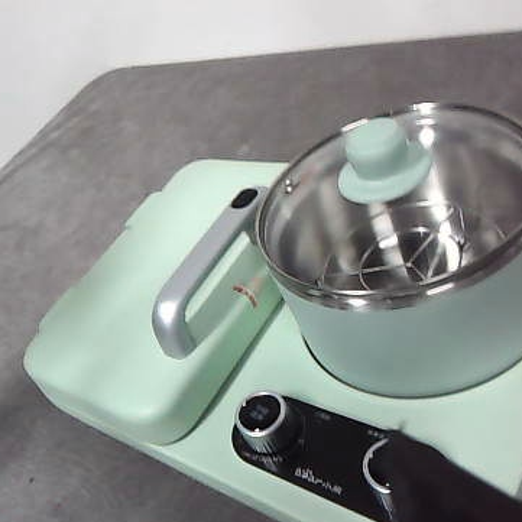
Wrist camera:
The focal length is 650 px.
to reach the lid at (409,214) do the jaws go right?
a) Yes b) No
a
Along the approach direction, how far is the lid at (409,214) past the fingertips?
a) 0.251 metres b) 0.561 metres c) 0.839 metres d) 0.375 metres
a
